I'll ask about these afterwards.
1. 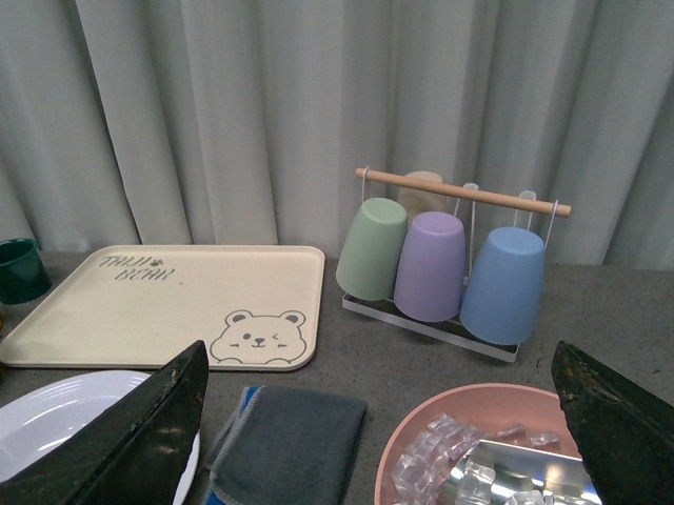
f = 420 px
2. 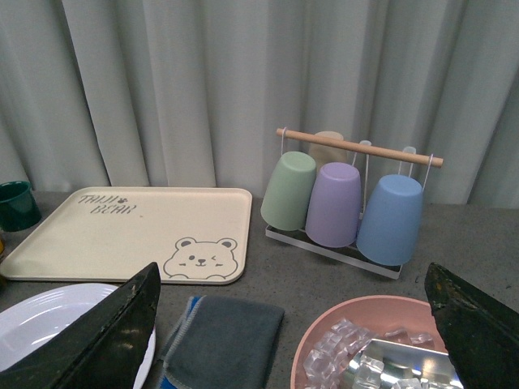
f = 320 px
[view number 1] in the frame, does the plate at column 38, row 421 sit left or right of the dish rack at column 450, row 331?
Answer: left
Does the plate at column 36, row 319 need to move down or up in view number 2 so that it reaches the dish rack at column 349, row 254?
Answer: up
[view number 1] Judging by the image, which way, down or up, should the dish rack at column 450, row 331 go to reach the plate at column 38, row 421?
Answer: down
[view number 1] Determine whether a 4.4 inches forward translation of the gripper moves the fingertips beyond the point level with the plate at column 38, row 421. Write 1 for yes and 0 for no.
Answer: 0
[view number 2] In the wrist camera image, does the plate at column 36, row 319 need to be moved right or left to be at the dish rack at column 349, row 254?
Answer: right
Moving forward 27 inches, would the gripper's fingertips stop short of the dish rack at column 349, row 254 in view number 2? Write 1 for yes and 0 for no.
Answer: 0
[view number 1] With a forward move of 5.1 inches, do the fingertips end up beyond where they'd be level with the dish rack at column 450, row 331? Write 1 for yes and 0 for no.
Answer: 0
